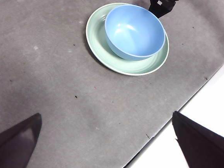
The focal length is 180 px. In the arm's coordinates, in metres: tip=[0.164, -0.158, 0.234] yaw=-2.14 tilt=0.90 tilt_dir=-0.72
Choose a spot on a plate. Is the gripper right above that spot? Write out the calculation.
Plate: at (97, 43)
Where the gripper would land: (86, 153)
Offset right in the picture ≈ 0.011 m
Offset up in the picture ≈ 0.224 m
Picture right, in the arm's axes = (cos(yaw), sin(yaw)) = (cos(-2.14), sin(-2.14)) = (-0.539, -0.842)
Picture up, in the arm's axes = (-sin(yaw), cos(yaw)) = (0.842, -0.539)
Move = offset right · picture right + offset up · picture up = 0.011 · (-0.539, -0.842) + 0.224 · (0.842, -0.539) = (0.183, -0.130) m
New position = tip + move = (0.164, -0.158) + (0.183, -0.130) = (0.347, -0.288) m
Distance to move = √(0.183² + (-0.130)²) = 0.224 m
Lined up (within 0.02 m)? 0.224 ≥ 0.02, so no
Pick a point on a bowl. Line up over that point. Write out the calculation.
Bowl: at (134, 31)
Where the gripper would land: (86, 153)
Offset right in the picture ≈ 0.103 m
Offset up in the picture ≈ 0.277 m
Picture right, in the arm's axes = (cos(yaw), sin(yaw)) = (cos(-2.14), sin(-2.14)) = (-0.539, -0.842)
Picture up, in the arm's axes = (-sin(yaw), cos(yaw)) = (0.842, -0.539)
Move = offset right · picture right + offset up · picture up = 0.103 · (-0.539, -0.842) + 0.277 · (0.842, -0.539) = (0.178, -0.236) m
New position = tip + move = (0.164, -0.158) + (0.178, -0.236) = (0.342, -0.394) m
Distance to move = √(0.178² + (-0.236)²) = 0.296 m
Already lined up (within 0.02 m)? 0.296 ≥ 0.02, so no
